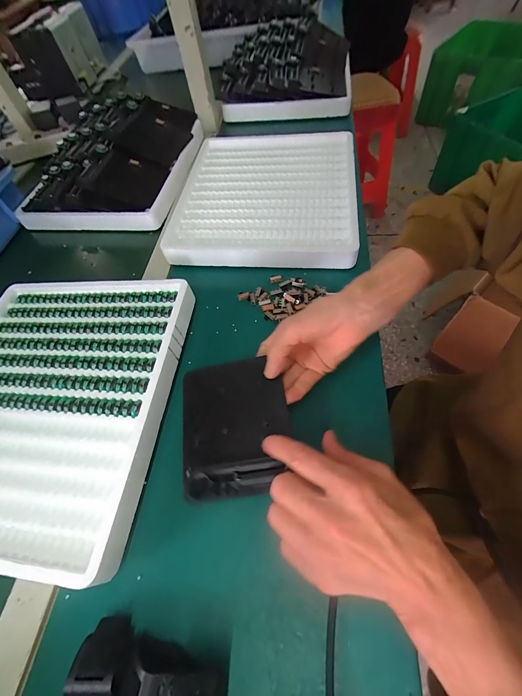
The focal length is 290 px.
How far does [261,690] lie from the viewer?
0.213m

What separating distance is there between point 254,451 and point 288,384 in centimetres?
7.7

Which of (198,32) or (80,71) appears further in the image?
(80,71)

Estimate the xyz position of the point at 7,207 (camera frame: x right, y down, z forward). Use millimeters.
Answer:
(-458, -253, 527)

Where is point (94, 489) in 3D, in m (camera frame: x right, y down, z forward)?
(-0.155, 0.132, 0.272)

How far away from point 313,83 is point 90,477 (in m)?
0.867

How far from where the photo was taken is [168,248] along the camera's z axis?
1.408 feet

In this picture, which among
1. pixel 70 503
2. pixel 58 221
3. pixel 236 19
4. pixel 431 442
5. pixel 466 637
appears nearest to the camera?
pixel 466 637

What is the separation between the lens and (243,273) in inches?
17.14

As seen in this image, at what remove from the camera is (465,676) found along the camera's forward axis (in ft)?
0.550

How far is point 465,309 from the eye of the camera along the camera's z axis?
837 millimetres

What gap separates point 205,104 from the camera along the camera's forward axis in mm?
635

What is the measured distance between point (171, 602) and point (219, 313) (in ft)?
0.996

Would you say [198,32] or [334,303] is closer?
[334,303]

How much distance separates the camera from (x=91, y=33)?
3.230 ft

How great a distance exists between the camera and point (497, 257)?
27.5 centimetres

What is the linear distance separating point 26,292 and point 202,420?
0.352 metres

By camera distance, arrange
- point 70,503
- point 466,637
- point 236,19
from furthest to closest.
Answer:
point 236,19 > point 70,503 > point 466,637

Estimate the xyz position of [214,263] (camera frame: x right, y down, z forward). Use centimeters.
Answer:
(-7.0, -12.7, 43.6)

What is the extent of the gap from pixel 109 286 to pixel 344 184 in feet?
1.320

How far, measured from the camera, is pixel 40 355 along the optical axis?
36.4cm

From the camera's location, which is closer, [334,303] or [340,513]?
[340,513]

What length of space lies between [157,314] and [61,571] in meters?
0.261
